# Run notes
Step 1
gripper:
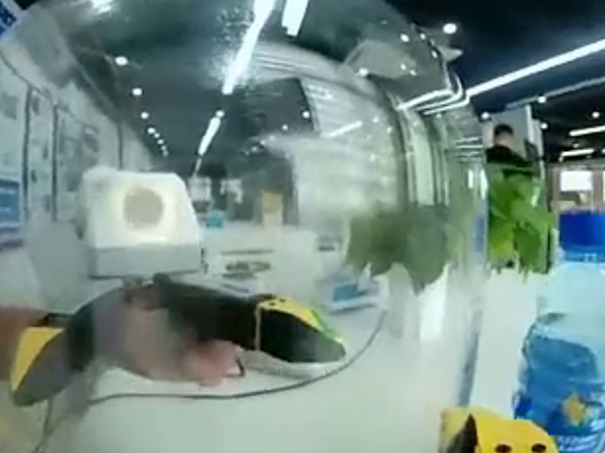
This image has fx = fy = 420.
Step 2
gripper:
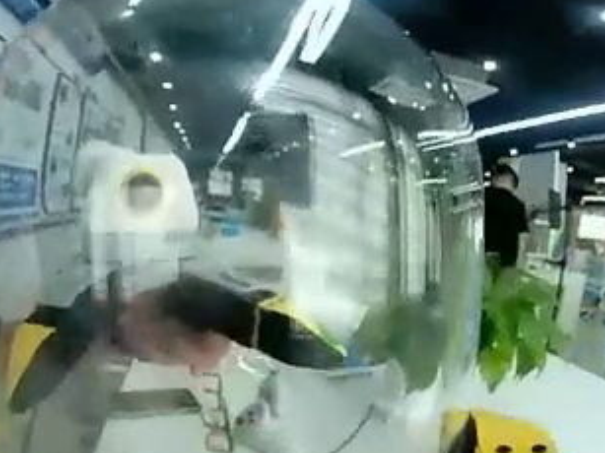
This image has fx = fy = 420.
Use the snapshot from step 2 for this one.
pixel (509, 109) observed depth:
4.1 m
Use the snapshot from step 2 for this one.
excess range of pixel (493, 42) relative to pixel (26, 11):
1.1 m
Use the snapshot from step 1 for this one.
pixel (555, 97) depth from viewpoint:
4.2 m
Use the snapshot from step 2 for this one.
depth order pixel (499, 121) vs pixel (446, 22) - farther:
pixel (499, 121)
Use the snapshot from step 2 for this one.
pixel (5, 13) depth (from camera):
1.7 m
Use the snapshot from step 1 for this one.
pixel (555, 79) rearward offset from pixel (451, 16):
0.6 m
